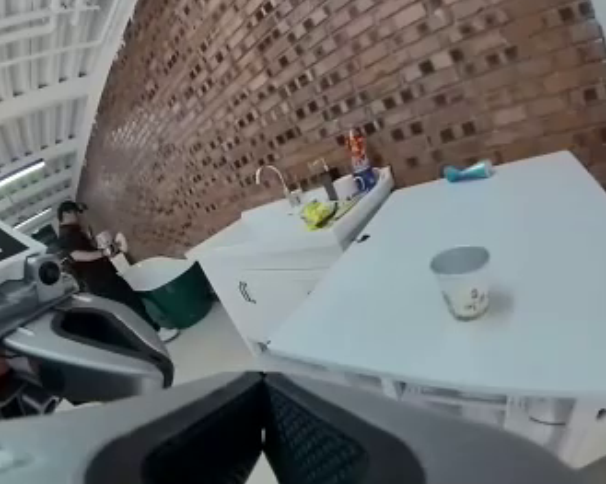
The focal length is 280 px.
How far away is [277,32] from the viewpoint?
103.4cm

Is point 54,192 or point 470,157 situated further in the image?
point 54,192

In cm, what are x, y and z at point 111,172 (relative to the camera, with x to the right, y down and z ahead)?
(-233.6, -86.4, 289.0)

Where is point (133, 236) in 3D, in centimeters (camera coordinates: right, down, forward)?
(-234.9, -6.7, 345.6)

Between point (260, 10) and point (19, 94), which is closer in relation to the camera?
point (260, 10)

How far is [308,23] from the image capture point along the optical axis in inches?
37.35

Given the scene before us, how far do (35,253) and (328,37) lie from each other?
1.171m

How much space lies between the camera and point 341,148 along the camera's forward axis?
1176 millimetres

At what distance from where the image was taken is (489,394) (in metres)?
0.265

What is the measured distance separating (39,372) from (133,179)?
3029mm

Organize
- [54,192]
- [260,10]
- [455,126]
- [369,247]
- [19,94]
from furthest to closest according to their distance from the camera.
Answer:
1. [54,192]
2. [19,94]
3. [260,10]
4. [455,126]
5. [369,247]

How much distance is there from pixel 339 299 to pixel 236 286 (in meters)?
0.898

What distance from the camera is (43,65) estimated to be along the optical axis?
172.0 centimetres

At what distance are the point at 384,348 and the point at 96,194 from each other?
16.161 ft

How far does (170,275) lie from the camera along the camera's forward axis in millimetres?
2430

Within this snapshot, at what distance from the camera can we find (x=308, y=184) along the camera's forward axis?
1379 mm

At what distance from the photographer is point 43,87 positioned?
77.77 inches

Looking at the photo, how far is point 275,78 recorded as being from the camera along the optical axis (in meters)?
1.164

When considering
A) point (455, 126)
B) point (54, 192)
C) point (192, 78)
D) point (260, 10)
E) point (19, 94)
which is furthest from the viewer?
point (54, 192)

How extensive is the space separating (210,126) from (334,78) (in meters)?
0.864

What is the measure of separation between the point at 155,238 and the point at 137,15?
2.276 metres

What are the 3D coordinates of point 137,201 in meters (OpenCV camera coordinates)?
(-1.856, -0.455, 2.786)

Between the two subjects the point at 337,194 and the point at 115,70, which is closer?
the point at 337,194
